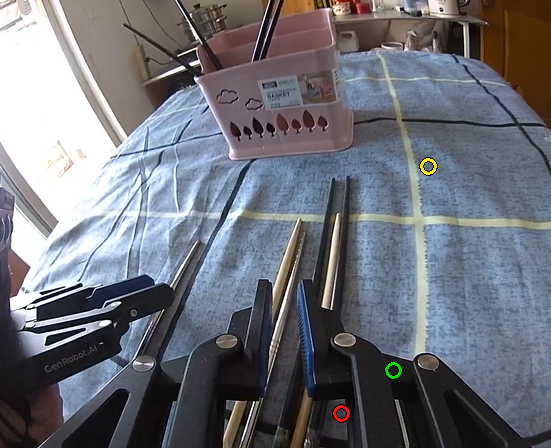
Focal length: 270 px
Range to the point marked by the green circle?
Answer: 2.7 inches
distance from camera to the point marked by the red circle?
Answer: 4.6 inches
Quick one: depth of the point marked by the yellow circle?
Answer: 8.3 inches
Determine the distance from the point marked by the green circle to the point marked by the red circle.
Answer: 3.0 inches
